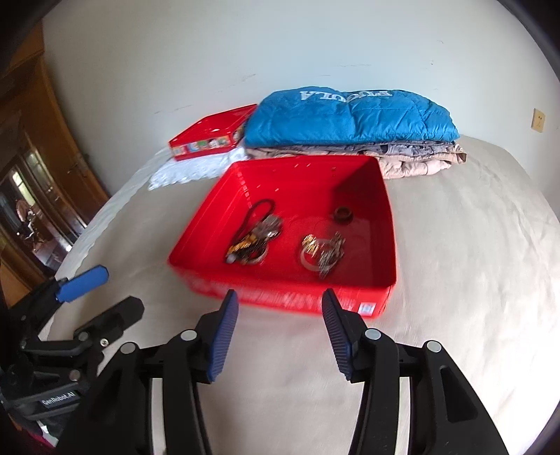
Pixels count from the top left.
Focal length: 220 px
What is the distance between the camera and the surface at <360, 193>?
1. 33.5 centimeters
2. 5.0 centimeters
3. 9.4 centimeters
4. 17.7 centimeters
1
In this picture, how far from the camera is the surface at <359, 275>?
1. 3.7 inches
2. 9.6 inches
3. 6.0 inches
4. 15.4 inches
2
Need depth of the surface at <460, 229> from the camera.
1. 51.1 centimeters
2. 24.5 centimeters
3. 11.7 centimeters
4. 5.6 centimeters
2
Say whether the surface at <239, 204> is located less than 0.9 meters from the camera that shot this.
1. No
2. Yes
2
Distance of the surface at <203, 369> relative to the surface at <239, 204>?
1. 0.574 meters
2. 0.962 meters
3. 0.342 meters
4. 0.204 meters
3
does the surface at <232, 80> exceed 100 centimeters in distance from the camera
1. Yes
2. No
2
